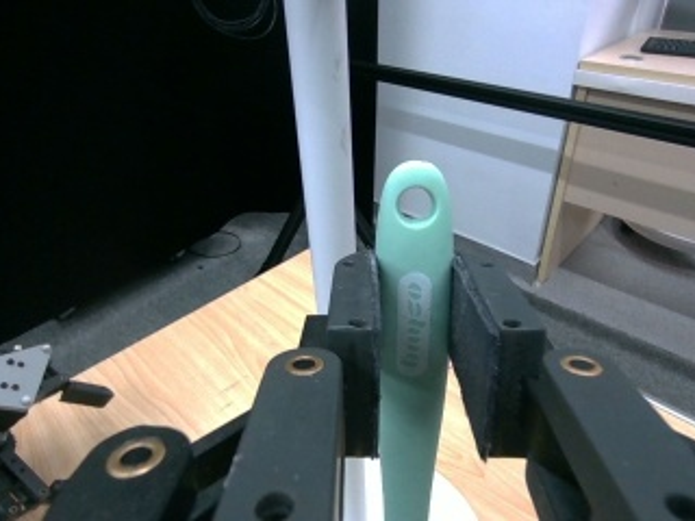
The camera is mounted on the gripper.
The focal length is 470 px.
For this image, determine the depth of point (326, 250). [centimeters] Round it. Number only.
19

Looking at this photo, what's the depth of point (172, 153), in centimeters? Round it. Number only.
157

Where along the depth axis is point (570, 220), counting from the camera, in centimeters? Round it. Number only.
168

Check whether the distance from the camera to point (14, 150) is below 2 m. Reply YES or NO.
YES

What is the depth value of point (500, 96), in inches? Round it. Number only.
45

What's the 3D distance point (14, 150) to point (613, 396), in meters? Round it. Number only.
1.49

